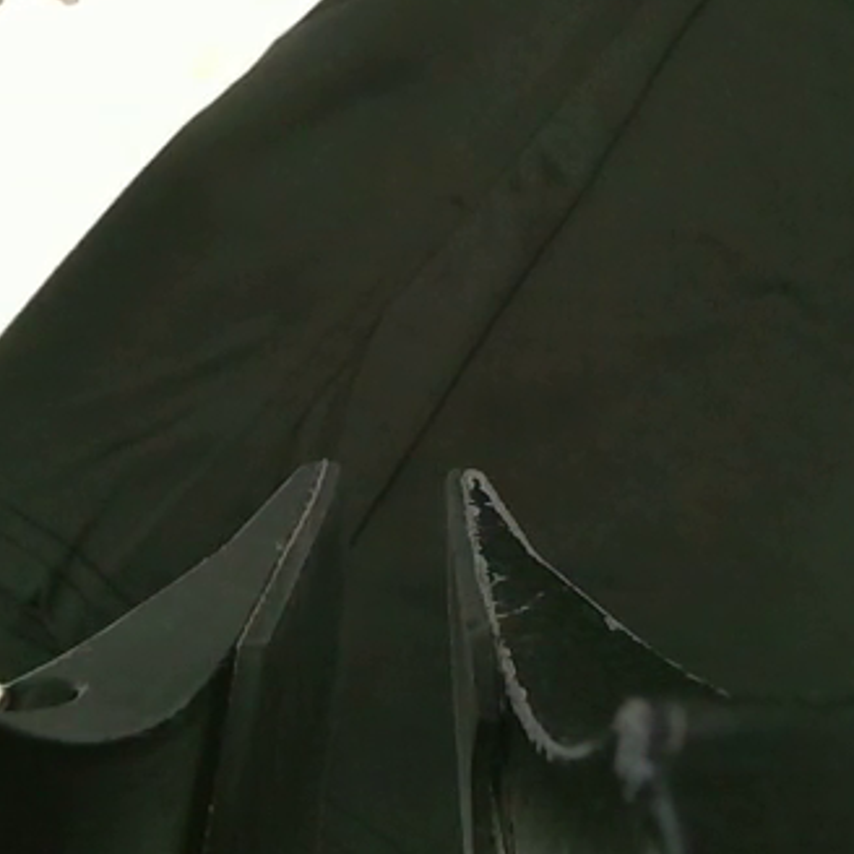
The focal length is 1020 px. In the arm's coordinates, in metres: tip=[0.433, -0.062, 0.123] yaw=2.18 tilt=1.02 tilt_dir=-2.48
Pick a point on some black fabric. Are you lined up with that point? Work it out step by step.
Black fabric: pixel (758, 175)
Going straight down, the gripper lands at: (449, 495)
Offset right in the picture ≈ 0.082 m
Offset up in the picture ≈ 0.082 m
Picture right, in the arm's axes = (cos(yaw), sin(yaw)) = (cos(2.18), sin(2.18)) = (-0.572, 0.820)
Picture up, in the arm's axes = (-sin(yaw), cos(yaw)) = (-0.820, -0.572)
Move = offset right * picture right + offset up * picture up = 0.082 * (-0.572, 0.820) + 0.082 * (-0.820, -0.572) = (-0.114, 0.020) m
Target = tip + move = (0.433, -0.062) + (-0.114, 0.020) = (0.319, -0.042) m
Length of the move = sqrt((-0.114)^2 + 0.020^2) = 0.116 m
Lined up (within 0.02 m)? 0.116 >= 0.02, so no
